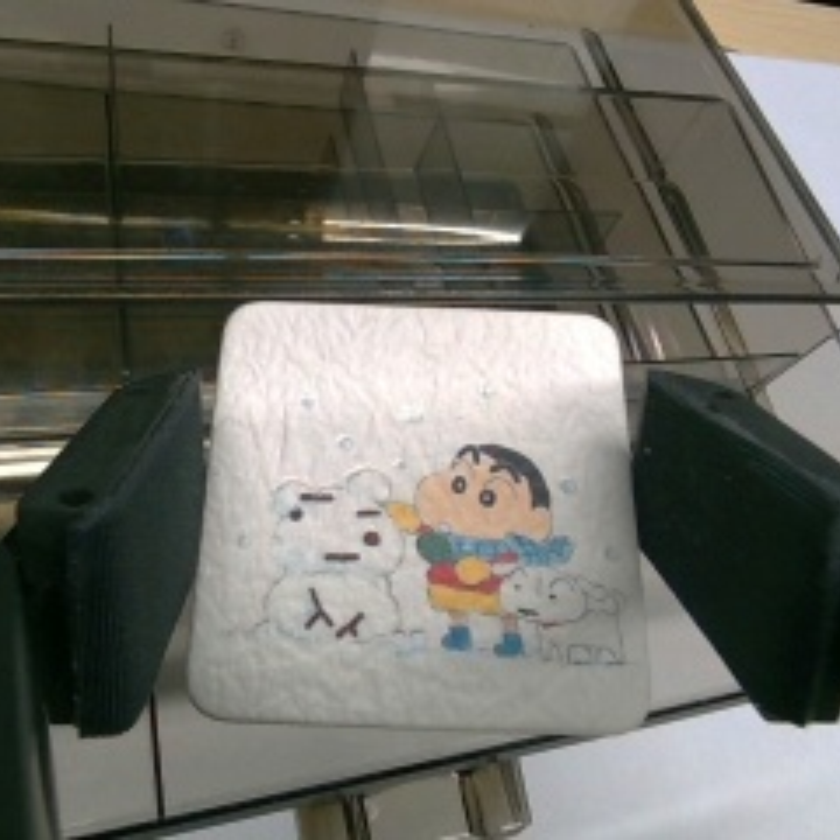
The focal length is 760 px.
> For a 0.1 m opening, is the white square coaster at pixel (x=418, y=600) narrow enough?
yes
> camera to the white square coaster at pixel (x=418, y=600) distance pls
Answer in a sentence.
The distance from the camera to the white square coaster at pixel (x=418, y=600) is 89 mm.
